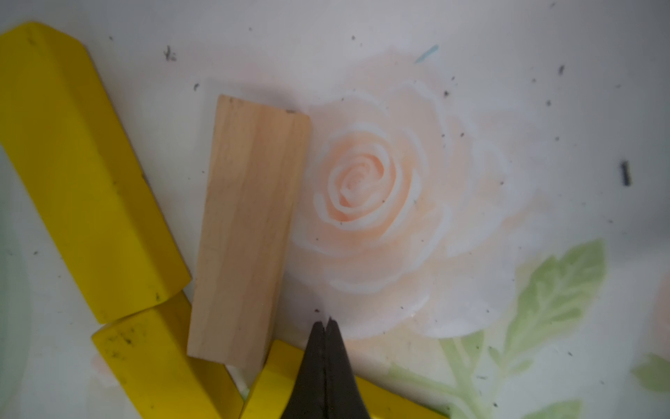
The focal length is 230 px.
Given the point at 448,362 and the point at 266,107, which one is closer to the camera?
the point at 266,107

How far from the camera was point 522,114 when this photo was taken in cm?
8.4

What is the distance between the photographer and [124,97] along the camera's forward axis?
0.09m

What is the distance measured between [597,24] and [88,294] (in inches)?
7.77

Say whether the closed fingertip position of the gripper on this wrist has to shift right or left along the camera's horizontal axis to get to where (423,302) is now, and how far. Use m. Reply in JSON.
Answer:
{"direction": "right", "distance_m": 0.040}

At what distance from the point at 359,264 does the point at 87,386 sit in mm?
144

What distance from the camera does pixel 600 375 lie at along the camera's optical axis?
0.10m

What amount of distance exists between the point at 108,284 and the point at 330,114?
0.327 feet

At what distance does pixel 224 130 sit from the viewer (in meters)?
0.08

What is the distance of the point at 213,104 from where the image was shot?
8.7cm

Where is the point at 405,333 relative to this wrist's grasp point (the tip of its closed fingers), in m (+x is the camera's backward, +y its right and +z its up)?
(-0.007, 0.034, -0.003)

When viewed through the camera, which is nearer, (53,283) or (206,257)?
(206,257)

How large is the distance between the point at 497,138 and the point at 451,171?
1.9cm

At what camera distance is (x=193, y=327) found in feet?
0.29

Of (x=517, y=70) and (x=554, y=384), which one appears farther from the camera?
(x=554, y=384)

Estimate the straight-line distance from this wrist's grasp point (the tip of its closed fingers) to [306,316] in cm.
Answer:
1.3

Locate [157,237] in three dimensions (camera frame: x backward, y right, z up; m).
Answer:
(-0.089, -0.065, -0.012)

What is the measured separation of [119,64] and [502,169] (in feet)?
0.48

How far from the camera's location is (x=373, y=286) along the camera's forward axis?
99 millimetres

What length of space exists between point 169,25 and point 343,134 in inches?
2.80

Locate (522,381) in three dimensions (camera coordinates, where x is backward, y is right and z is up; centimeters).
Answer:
(-10.4, 8.6, -7.4)

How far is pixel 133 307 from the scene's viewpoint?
0.286 ft

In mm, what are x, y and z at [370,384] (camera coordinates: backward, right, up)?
(-105, 19, -76)

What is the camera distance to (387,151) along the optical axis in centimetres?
8.8

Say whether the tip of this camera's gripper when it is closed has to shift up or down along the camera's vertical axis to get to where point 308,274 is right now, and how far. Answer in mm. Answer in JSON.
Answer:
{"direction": "up", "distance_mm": 22}
